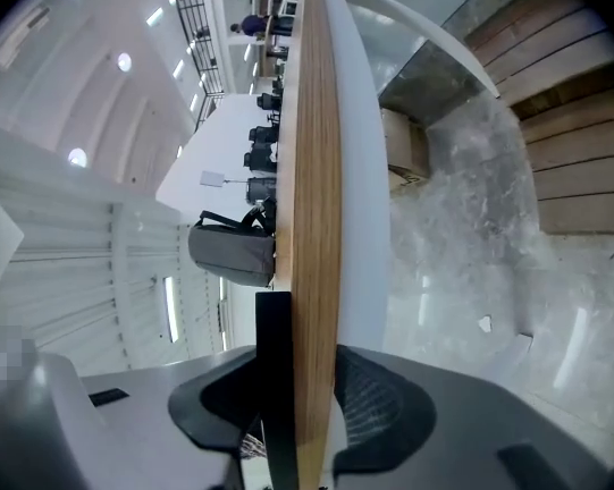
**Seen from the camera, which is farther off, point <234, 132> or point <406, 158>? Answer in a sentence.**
Point <234, 132> is deeper.

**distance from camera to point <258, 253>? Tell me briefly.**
Roughly 492 mm from the viewpoint.

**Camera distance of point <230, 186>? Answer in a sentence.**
Its depth is about 3412 mm.

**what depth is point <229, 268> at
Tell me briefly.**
Around 487 mm.

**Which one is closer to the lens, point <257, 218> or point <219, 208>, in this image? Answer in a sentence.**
The closer one is point <257, 218>.

